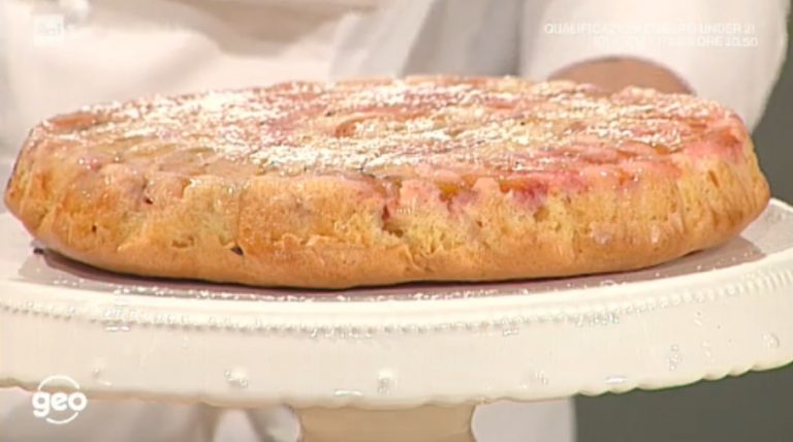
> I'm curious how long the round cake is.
26.0 cm
